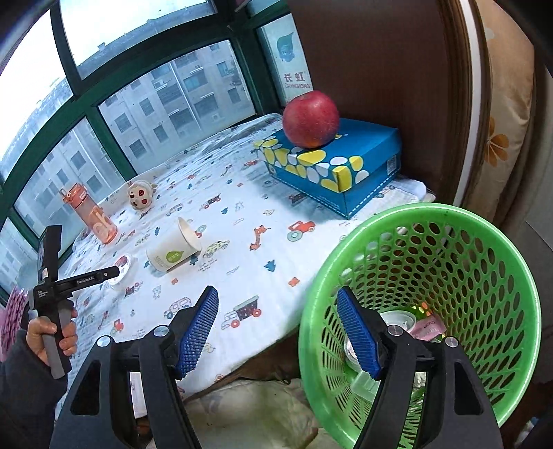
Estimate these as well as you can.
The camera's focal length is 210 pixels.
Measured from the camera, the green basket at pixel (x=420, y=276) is 272 mm away.
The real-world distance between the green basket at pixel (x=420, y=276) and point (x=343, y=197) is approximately 177 mm.
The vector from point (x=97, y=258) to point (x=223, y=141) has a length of 585 mm.
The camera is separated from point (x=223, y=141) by 700 mm.
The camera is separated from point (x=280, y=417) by 255 mm.
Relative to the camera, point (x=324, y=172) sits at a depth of 255 mm.
